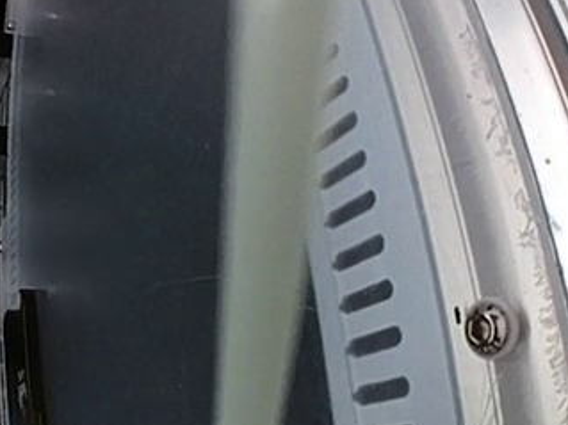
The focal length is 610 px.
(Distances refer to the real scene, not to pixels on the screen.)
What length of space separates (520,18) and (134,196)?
187 mm

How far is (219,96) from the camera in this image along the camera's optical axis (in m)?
0.207

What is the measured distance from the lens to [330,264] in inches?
6.05

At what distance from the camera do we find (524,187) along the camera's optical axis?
0.111m

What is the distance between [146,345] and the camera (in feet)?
0.774

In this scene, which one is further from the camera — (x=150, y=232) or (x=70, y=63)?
(x=70, y=63)

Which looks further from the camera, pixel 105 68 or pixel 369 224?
pixel 105 68

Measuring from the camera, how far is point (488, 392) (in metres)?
0.111

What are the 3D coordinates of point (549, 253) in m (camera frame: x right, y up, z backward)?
(0.049, -0.006, -0.106)

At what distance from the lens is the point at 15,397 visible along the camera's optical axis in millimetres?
386

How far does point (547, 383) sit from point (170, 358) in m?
0.150

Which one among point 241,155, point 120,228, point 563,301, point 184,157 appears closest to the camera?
point 563,301

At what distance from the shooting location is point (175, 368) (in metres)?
0.214

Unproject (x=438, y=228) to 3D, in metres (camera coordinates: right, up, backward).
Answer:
(0.033, -0.003, -0.127)

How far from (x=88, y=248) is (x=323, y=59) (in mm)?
189

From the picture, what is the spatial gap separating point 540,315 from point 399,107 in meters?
0.059

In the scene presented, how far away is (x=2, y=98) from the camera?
0.594 metres

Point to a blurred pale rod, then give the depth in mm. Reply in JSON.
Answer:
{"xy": [260, 224], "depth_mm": 178}
